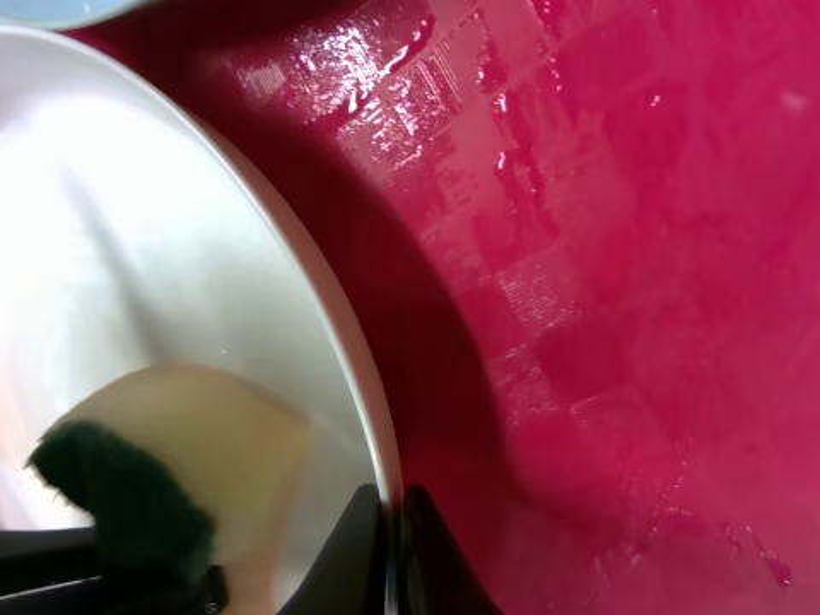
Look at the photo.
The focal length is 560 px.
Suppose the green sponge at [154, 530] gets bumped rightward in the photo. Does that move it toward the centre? yes
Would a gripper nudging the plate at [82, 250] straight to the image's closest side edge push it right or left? left
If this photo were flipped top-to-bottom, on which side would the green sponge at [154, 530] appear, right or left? left
